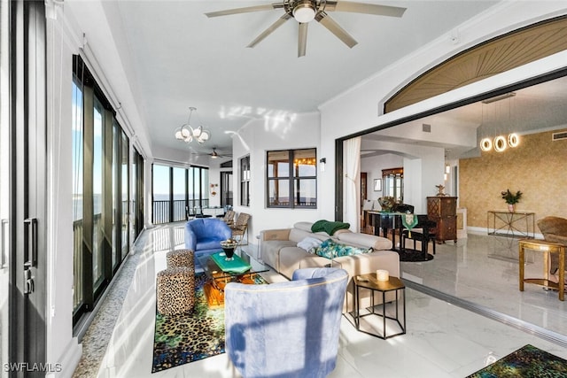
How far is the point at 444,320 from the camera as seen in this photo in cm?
278

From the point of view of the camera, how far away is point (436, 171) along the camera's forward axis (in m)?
7.34

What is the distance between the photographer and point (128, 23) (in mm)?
2742

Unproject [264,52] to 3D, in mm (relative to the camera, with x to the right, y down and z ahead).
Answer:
(-260, -1860, 3439)

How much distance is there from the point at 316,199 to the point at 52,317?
5052 mm

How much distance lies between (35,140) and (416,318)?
3.68m

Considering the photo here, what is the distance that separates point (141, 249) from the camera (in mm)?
6156

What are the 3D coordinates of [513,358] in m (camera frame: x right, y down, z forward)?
(1.96, 1.44, 2.15)

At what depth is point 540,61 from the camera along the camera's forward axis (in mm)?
2221

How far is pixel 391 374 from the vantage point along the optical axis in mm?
1950

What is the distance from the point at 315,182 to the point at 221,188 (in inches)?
300

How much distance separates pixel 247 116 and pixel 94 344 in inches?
207

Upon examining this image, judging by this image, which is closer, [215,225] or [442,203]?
[215,225]

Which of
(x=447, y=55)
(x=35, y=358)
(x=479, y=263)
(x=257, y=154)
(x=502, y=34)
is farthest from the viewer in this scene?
(x=257, y=154)

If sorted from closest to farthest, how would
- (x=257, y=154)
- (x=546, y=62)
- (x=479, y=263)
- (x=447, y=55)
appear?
(x=546, y=62) < (x=447, y=55) < (x=479, y=263) < (x=257, y=154)

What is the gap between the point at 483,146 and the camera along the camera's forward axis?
5.57 m

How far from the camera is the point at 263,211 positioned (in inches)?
263

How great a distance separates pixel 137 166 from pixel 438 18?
8.05 metres

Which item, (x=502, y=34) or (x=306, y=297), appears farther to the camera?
(x=502, y=34)

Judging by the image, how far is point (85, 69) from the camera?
2.61 metres

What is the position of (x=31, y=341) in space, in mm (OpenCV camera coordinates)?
(-1442, 872, 1443)

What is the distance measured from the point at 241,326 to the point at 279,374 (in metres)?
0.40

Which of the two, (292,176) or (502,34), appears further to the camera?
(292,176)
